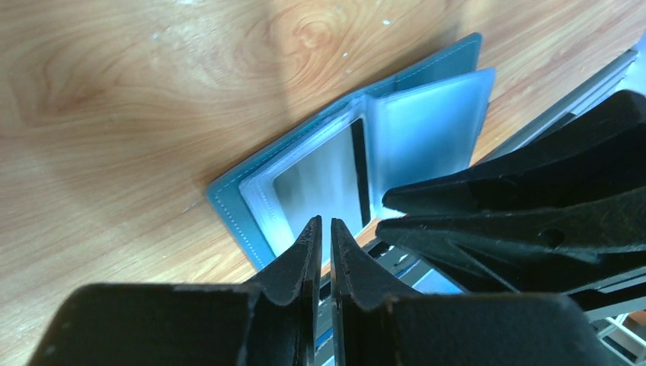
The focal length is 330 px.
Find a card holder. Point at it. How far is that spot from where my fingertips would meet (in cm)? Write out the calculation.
Where the fingertips would meet: pixel (325, 225), depth ≈ 14.9 cm
Card holder: pixel (391, 137), depth ≈ 16.6 cm
Ahead = object depth - fingertip depth = 16.6 - 14.9 = 1.7 cm
Right of the fingertips ≈ 3.3 cm
Down from the fingertips ≈ -4.2 cm
Straight-line distance = sqrt(ahead^2 + right^2 + down^2) = sqrt(1.7^2 + 3.3^2 + (-4.2)^2) = 5.6 cm
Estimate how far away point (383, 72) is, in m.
0.161
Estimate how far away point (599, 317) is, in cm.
14.3
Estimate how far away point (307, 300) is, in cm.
6.6
